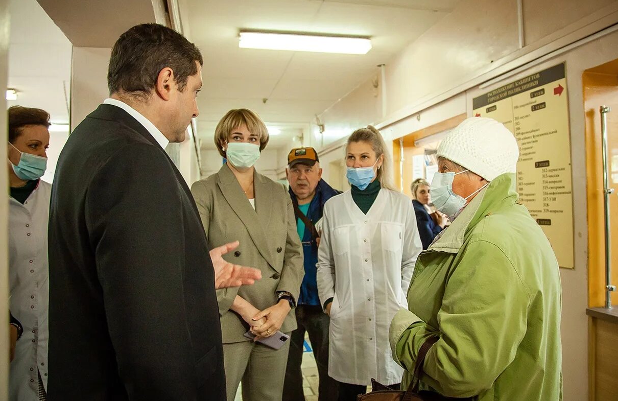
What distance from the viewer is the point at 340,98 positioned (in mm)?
6611

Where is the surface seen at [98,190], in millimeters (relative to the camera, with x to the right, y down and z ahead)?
(-417, -20, 786)

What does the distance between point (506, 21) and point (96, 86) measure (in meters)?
2.78

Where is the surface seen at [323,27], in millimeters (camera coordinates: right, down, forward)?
(144, -1705, 3909)

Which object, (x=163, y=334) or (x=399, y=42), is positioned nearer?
(x=163, y=334)

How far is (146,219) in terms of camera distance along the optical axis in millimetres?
785

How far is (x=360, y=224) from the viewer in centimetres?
207

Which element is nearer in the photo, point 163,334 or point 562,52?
point 163,334

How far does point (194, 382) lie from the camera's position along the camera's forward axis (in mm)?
875

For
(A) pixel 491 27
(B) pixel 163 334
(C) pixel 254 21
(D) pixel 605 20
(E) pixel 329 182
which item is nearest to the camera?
(B) pixel 163 334

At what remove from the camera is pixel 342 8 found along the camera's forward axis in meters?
3.49

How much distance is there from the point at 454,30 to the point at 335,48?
1.25 meters

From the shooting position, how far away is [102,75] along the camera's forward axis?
2.08 meters

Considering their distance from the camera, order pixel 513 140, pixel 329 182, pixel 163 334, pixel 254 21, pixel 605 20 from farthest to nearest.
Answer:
pixel 329 182
pixel 254 21
pixel 605 20
pixel 513 140
pixel 163 334

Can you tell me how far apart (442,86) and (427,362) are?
3201mm

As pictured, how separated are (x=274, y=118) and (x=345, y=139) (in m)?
2.34

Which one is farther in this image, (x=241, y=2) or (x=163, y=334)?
(x=241, y=2)

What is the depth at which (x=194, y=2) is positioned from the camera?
11.1 feet

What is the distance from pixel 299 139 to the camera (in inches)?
374

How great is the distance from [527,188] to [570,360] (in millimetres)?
1091

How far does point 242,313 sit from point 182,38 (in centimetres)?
115

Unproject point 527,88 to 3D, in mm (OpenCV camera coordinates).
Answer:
(1474, -759, 2670)

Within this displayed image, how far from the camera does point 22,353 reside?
168 cm
